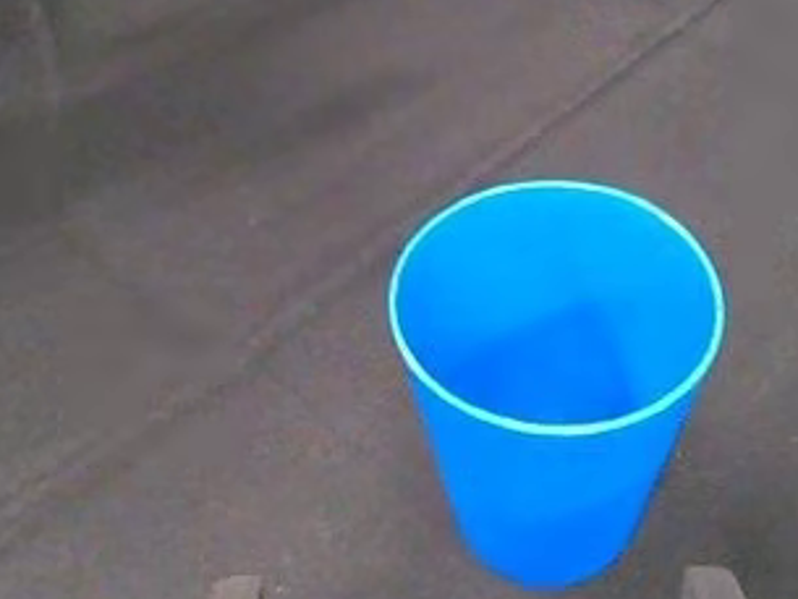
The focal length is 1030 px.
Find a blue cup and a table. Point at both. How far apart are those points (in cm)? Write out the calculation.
Blue cup: pixel (555, 375), depth ≈ 25.8 cm
Table: pixel (85, 283), depth ≈ 32.4 cm
Difference in the image plane ≈ 14.0 cm
Depth difference = 32.4 - 25.8 = 6.6 cm
Distance = √(difference in the image plane² + depth difference²) = √(14.0² + 6.6²) = 15.5 cm
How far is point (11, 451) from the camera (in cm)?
28.4
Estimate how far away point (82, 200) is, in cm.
34.9
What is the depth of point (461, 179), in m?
0.343
